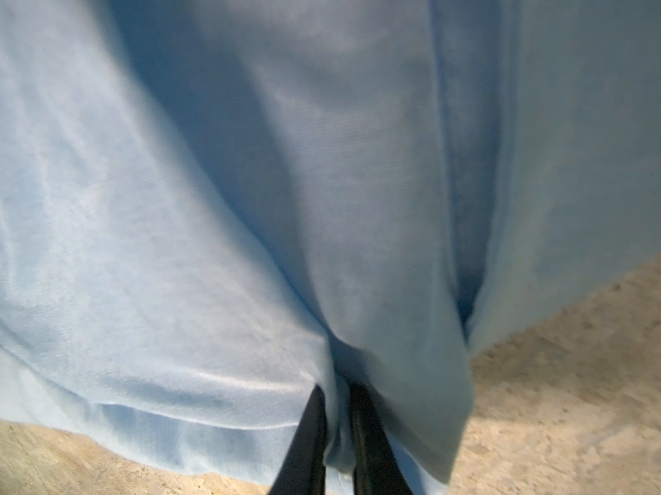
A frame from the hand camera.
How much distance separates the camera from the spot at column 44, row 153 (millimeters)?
The camera is 75 mm from the spot at column 44, row 153.
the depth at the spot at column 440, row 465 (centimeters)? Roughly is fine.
Roughly 9 cm.
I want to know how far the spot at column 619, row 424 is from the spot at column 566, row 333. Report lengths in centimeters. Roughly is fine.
approx 3 cm
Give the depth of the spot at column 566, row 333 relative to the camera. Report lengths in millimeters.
About 68 mm from the camera.
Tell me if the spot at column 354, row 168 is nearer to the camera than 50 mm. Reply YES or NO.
NO
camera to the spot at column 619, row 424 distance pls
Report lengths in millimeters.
The depth is 73 mm.
